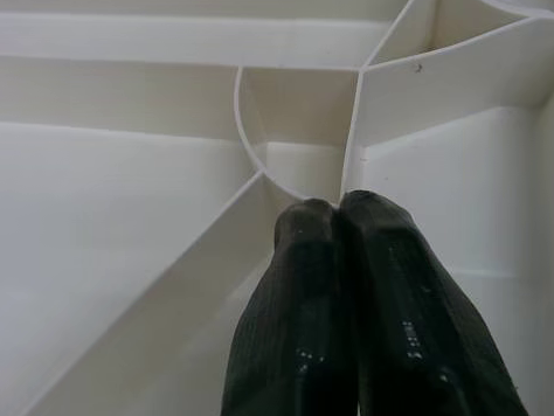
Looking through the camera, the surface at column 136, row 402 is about 110 millimetres away.
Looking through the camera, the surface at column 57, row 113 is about 158 millimetres away.
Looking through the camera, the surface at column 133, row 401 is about 109 millimetres away.
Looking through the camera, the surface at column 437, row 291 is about 63 millimetres away.
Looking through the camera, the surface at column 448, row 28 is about 131 millimetres away.
